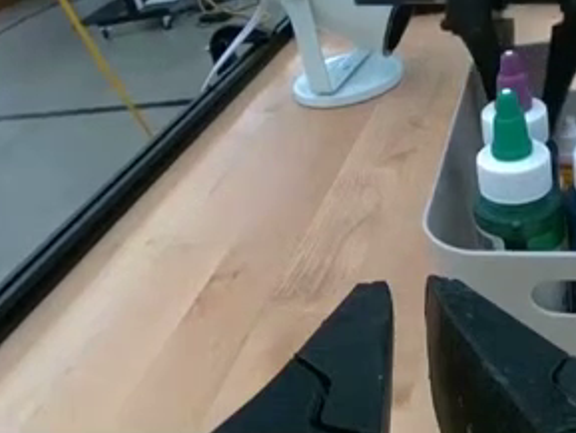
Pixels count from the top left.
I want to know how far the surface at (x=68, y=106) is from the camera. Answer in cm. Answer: From the lens, the surface at (x=68, y=106) is about 333.1 cm away.
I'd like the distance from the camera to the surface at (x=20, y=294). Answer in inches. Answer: Relative to the camera, the surface at (x=20, y=294) sits at a depth of 16.9 in.
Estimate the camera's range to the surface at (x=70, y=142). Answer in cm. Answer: The surface at (x=70, y=142) appears at a camera distance of 291.8 cm.
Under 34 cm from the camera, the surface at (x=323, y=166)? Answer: nope
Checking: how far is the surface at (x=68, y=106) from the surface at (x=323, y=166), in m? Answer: Taking depth into account, the surface at (x=68, y=106) and the surface at (x=323, y=166) are 3.104 m apart.
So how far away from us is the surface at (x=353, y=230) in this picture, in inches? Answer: In camera coordinates, the surface at (x=353, y=230) has a depth of 16.1 in.
